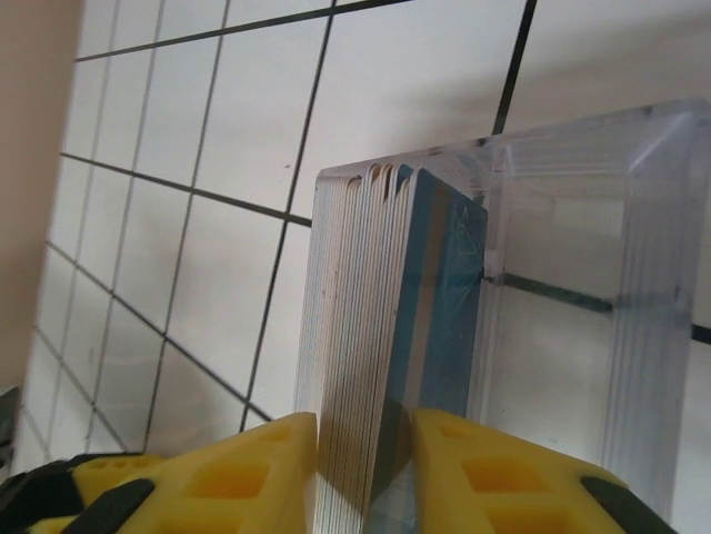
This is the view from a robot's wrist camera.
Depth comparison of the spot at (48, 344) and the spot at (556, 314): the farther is the spot at (48, 344).
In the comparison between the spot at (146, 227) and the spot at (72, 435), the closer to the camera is the spot at (146, 227).
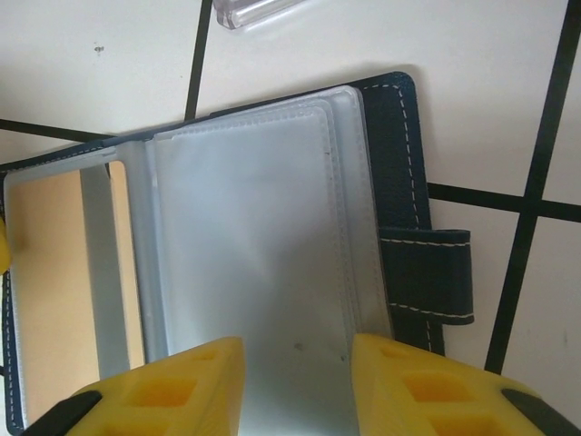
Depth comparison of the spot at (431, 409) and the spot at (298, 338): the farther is the spot at (298, 338).
